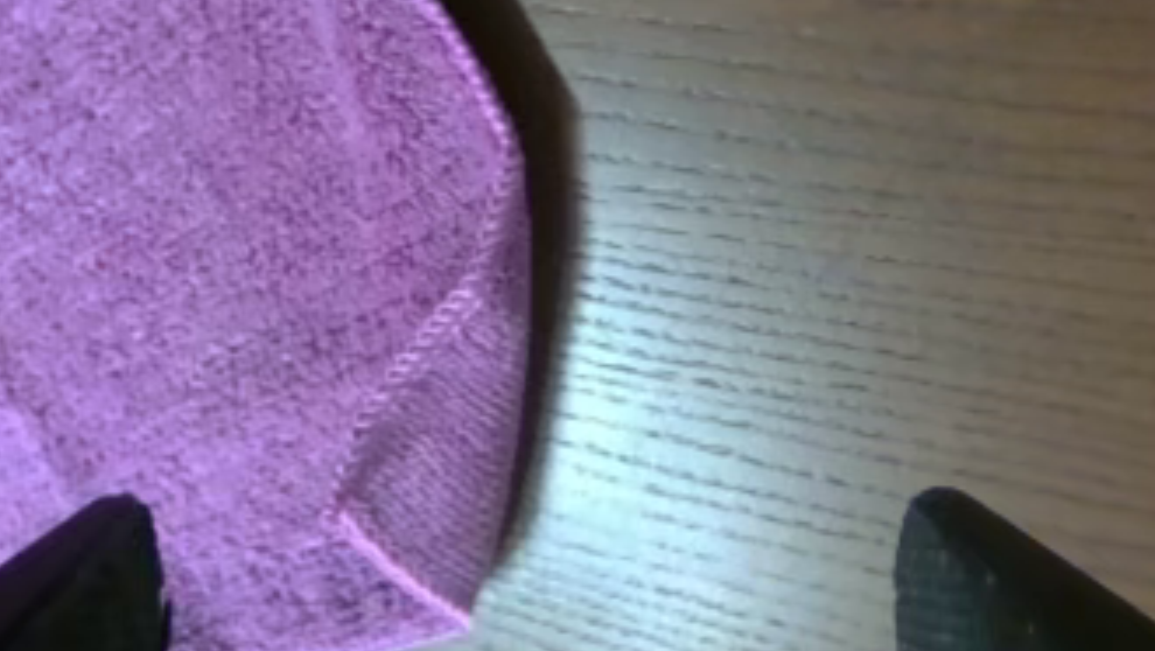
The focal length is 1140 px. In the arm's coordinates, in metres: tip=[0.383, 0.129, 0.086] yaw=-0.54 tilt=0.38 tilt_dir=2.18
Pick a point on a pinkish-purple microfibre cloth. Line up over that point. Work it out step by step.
Pinkish-purple microfibre cloth: pixel (8, 173)
Spot straight below the gripper: (727, 230)
Gap right in the image ≈ -0.149 m
Gap up in the image ≈ -0.006 m, after correcting for the viewing angle (in raw pixels, the point is above the landing spot)
Image right, in the arm's axes = (cos(yaw), sin(yaw)) = (cos(-0.54), sin(-0.54)) = (0.858, -0.514)
Image up, in the arm's axes = (-sin(yaw), cos(yaw)) = (0.514, 0.858)
Move = gap right · image right + gap up · image up = -0.149 · (0.858, -0.514) + (-0.006) · (0.514, 0.858) = (-0.131, 0.071) m
Goal = tip + move = (0.383, 0.129) + (-0.131, 0.071) = (0.252, 0.200) m
Length of the move = √((-0.131)² + 0.071²) = 0.149 m
Lined up before moving (within 0.02 m)? 0.149 ≥ 0.02, so no
